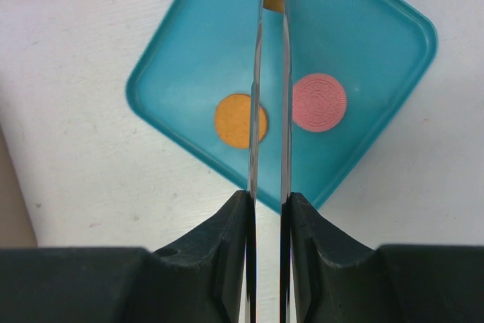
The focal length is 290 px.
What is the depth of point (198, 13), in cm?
22.7
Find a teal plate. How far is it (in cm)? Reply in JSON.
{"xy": [364, 40], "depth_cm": 22.2}
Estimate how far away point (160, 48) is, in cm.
23.4
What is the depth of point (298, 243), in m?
0.101
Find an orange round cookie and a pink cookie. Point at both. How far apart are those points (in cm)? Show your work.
Orange round cookie: pixel (232, 109), depth ~ 22.9 cm
Pink cookie: pixel (320, 97), depth ~ 22.5 cm
Gap in the image plane ~ 6.8 cm
Depth gap = 22.9 - 22.5 = 0.4 cm
Straight-line distance = sqrt(gap in the image plane**2 + depth gap**2) = sqrt(6.8**2 + 0.4**2) = 6.8 cm
